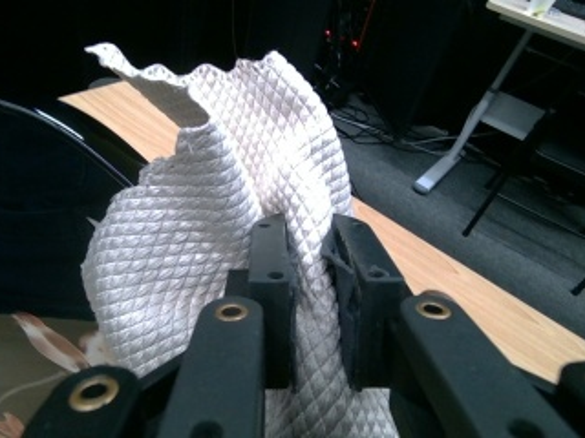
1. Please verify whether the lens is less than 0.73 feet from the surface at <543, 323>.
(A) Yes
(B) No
(B)
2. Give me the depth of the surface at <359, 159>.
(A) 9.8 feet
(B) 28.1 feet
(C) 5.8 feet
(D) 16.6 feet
(C)
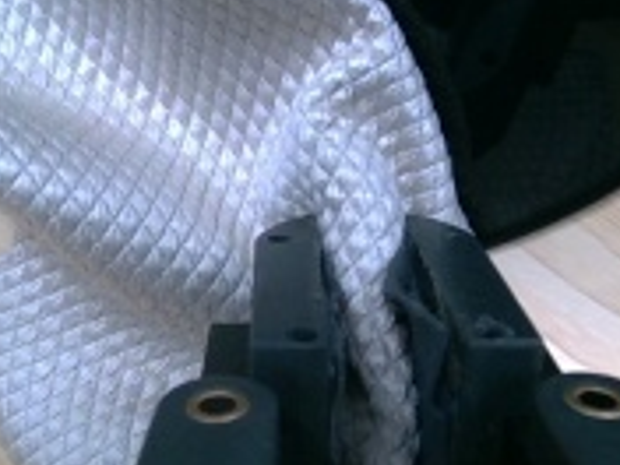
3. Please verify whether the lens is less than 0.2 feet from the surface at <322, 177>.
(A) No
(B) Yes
(A)
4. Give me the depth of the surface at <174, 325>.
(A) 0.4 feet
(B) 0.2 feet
(A)
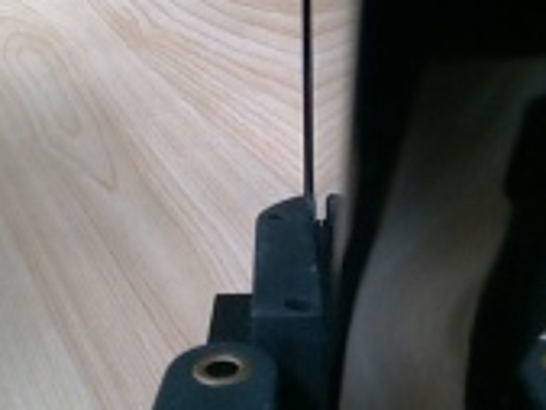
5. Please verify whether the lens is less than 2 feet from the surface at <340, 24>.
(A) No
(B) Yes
(B)
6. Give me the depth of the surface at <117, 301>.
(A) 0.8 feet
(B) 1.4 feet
(A)
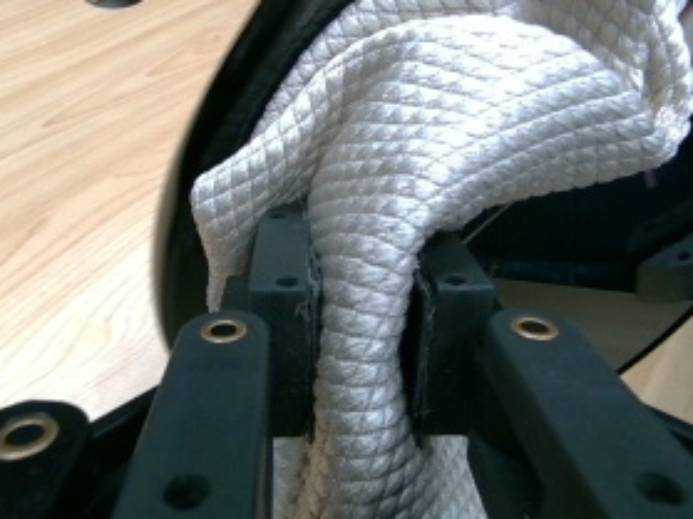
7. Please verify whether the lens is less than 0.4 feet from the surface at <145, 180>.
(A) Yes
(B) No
(B)
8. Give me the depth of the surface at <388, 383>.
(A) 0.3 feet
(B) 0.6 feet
(A)
